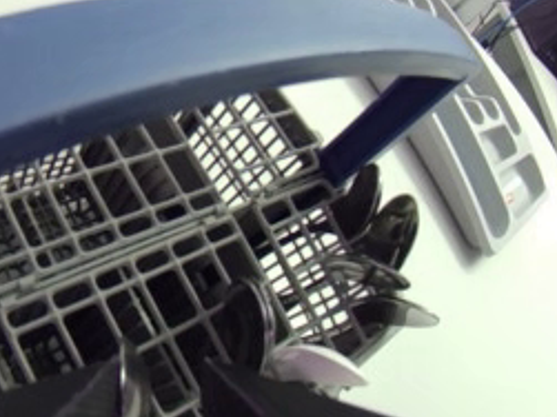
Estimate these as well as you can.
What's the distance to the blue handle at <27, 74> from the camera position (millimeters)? roughly 46mm
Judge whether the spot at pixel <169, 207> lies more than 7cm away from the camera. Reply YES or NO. YES
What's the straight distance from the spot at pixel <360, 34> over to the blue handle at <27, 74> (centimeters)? roughly 5.9cm
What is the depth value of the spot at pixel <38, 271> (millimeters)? roughly 127mm
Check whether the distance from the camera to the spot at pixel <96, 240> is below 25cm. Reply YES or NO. YES
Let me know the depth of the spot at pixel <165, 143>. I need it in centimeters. roughly 18.2cm
